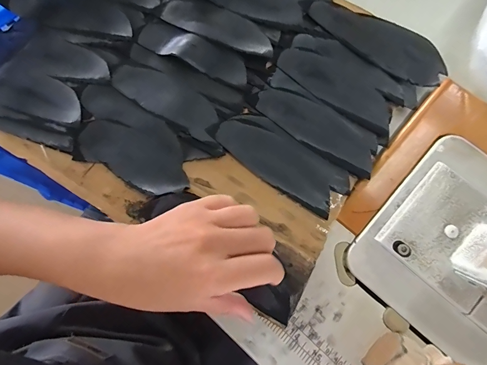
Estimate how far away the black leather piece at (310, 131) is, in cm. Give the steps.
Endpoints: (257, 94), (372, 162)
True size ≈ 13.9 cm
Apparent size = √((372 − 257)² + (162 − 94)²) = 134 px
Focal length ≈ 310 px
Depth = focal length × true size / apparent size = 310 × 13.9 / 134 = 32.2 cm
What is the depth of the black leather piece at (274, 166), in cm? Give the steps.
Endpoints: (230, 118), (344, 193)
True size ≈ 14.0 cm
Apparent size = √((344 − 230)² + (193 − 118)²) = 136 px
Depth = focal length × true size / apparent size = 310 × 14.0 / 136 = 31.9 cm
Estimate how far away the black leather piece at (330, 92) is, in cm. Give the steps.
Endpoints: (283, 50), (389, 122)
True size ≈ 13.9 cm
Apparent size = √((389 − 283)² + (122 − 50)²) = 128 px
Depth = focal length × true size / apparent size = 310 × 13.9 / 128 = 33.7 cm
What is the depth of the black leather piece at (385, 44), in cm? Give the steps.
Endpoints: (310, 6), (447, 74)
True size ≈ 17.8 cm
Apparent size = √((447 − 310)² + (74 − 6)²) = 153 px
Depth = focal length × true size / apparent size = 310 × 17.8 / 153 = 36.1 cm
